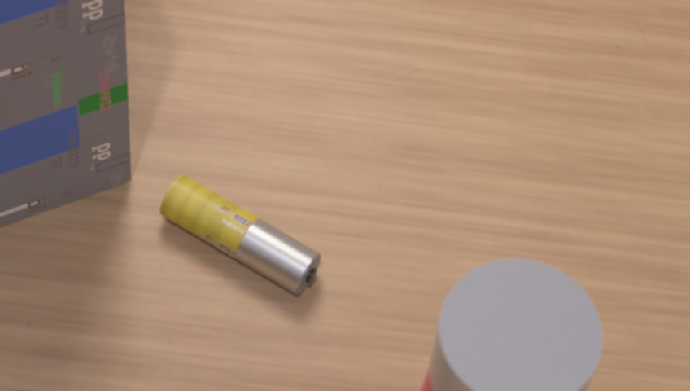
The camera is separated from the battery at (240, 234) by 63.3 cm.
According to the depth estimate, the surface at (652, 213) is 66.3 cm from the camera.
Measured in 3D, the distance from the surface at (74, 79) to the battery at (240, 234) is 7.6 cm.
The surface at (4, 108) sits 58.8 cm from the camera.
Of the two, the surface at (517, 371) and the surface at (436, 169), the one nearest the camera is the surface at (517, 371).
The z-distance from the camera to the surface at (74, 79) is 59.1 cm.
